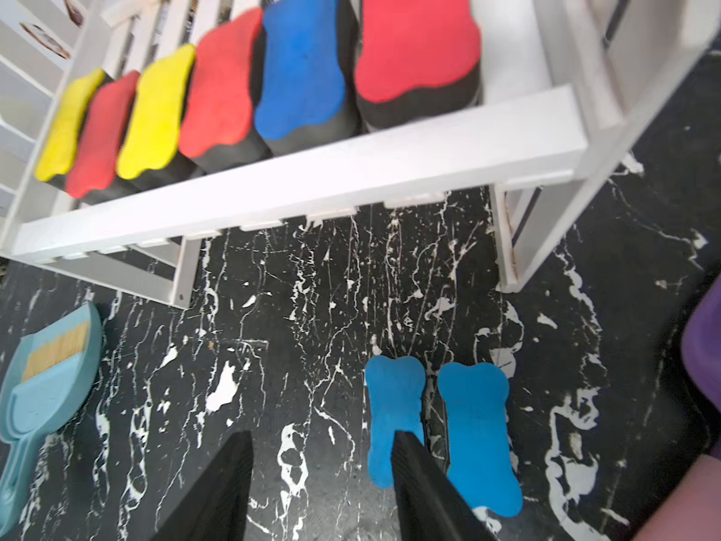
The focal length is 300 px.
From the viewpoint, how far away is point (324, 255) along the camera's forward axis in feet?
0.86

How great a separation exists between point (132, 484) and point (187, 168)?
11.12 inches

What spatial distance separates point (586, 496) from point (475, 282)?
0.12 meters

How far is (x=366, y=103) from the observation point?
101 mm

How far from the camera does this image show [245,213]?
11.4cm

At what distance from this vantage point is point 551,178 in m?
0.10

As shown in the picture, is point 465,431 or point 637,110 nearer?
point 637,110

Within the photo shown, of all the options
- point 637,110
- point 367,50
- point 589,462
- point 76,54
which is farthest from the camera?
point 76,54

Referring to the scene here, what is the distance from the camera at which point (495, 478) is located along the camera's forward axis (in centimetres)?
17.1

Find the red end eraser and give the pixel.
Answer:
(419,47)

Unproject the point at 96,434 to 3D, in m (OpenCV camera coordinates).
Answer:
(-0.268, 0.156, 0.274)

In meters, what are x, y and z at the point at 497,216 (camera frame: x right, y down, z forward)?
(0.089, -0.033, 0.216)

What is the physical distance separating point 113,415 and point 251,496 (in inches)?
7.02

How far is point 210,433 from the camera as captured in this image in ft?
0.79

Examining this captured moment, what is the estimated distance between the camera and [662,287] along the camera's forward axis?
0.20 meters

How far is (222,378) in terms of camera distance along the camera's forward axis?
0.25 meters

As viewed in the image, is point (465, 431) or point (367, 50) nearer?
point (367, 50)

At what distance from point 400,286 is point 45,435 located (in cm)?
38.3
